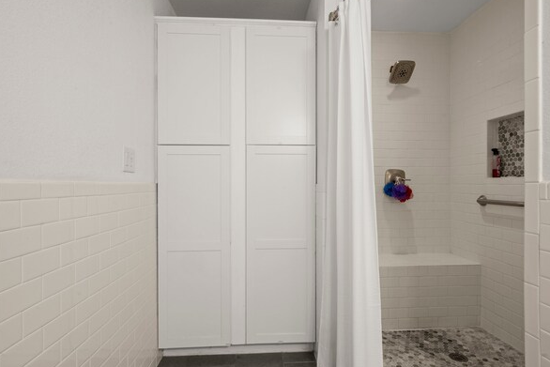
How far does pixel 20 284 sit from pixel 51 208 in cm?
23

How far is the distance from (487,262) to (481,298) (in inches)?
12.0

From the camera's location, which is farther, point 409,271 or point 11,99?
point 409,271

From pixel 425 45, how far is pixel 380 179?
131 centimetres

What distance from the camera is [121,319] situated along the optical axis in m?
1.37

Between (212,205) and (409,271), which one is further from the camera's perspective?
(409,271)

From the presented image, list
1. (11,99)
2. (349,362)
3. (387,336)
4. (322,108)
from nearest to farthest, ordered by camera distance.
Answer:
(11,99) < (349,362) < (322,108) < (387,336)

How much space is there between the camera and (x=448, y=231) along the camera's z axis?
8.53 ft

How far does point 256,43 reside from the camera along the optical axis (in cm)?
189

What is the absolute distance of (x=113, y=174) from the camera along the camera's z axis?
1.33 metres

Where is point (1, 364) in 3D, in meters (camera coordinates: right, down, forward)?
(-0.70, 0.46, 0.73)

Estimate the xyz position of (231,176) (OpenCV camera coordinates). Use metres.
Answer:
(-0.29, -0.04, 1.87)

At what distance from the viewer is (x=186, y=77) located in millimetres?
1857

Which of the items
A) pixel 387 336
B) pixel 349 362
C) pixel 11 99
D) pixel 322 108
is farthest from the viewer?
pixel 387 336

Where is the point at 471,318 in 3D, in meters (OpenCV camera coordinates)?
(1.56, 1.07, 2.20)

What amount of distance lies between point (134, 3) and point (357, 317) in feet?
6.49

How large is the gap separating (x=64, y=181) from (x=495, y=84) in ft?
8.91

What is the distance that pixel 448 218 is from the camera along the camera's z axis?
2.60 metres

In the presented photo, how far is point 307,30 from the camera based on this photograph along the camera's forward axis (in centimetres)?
191

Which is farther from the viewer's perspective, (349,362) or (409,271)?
(409,271)

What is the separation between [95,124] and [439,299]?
8.40 feet

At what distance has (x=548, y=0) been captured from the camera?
691mm

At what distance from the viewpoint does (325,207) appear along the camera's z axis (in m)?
1.71
